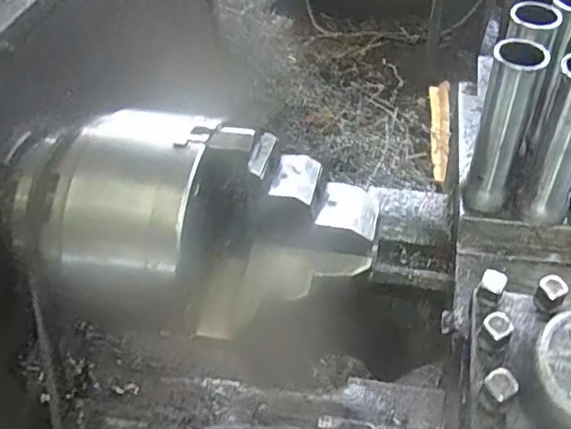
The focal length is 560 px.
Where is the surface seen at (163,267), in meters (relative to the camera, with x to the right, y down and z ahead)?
(-0.092, 0.040, 0.452)

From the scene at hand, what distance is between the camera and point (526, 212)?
59.2cm

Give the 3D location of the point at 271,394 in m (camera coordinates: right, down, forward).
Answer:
(-0.012, 0.185, 0.600)

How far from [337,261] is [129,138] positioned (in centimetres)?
20.0

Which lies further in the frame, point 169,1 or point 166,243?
point 169,1

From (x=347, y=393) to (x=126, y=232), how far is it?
0.286 m

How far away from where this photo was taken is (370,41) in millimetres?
2287

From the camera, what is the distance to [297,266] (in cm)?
49.5

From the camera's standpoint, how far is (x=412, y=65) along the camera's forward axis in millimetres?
2133

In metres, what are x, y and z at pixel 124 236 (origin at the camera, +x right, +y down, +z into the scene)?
(-0.124, 0.016, 0.462)

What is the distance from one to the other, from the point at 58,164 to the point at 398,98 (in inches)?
64.97

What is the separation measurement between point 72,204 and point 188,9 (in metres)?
0.473

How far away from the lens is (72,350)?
0.649 m

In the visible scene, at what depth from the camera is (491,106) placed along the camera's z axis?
1.733 feet

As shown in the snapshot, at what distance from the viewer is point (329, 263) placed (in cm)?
48.2

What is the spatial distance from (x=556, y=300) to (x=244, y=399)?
0.342 metres

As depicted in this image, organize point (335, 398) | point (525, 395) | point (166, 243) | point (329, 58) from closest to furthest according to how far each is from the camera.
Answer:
point (525, 395) → point (166, 243) → point (335, 398) → point (329, 58)

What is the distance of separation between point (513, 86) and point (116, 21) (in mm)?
456

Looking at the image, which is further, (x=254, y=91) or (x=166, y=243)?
(x=254, y=91)

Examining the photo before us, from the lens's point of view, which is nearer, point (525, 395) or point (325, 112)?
point (525, 395)

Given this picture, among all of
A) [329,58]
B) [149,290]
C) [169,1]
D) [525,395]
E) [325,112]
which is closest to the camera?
[525,395]

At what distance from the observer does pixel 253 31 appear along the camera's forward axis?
1.549 m

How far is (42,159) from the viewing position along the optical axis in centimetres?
49.6
